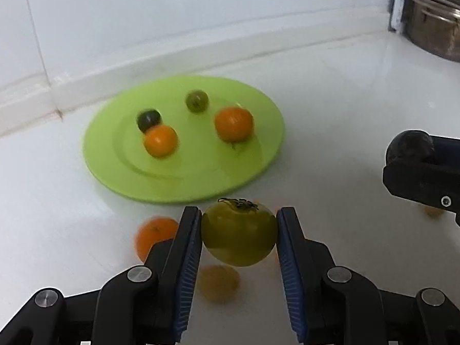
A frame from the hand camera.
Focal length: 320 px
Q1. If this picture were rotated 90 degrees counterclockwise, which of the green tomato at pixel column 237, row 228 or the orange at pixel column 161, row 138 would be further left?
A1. the orange

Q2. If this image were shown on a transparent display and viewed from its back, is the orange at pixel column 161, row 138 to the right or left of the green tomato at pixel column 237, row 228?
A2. right

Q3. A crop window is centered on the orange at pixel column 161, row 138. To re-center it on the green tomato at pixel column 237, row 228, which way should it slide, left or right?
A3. right

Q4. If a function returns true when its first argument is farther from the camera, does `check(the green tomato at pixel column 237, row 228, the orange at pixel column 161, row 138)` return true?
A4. no

